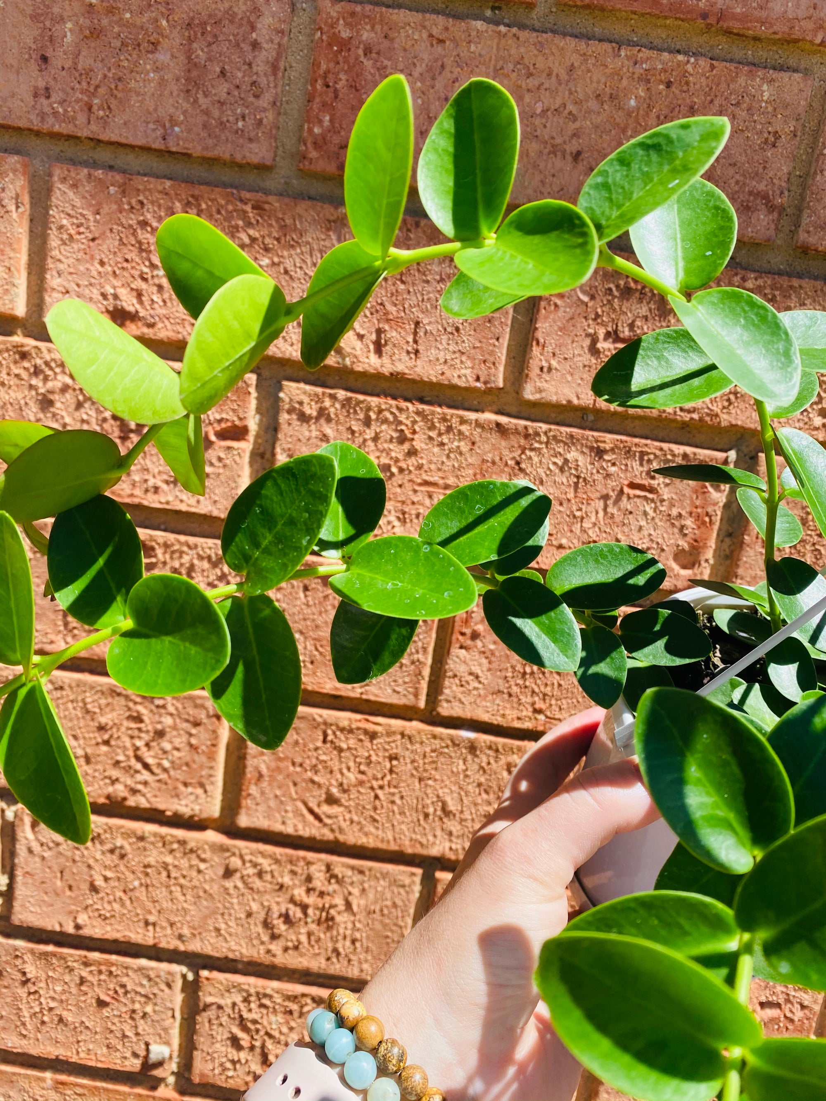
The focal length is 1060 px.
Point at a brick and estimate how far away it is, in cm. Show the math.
Position in the image: (280, 248)
Edge pixels: (52, 215), (504, 340)
Apparent span = sqrt((504 - 52)**2 + (340 - 215)**2) = 469 px
Real span ~ 23.5 cm
Depth = focal length * real span / apparent span = 1060 * 23.5 / 469 = 53.1 cm
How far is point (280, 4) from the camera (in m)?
0.493
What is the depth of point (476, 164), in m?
0.255
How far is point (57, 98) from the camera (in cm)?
51.0
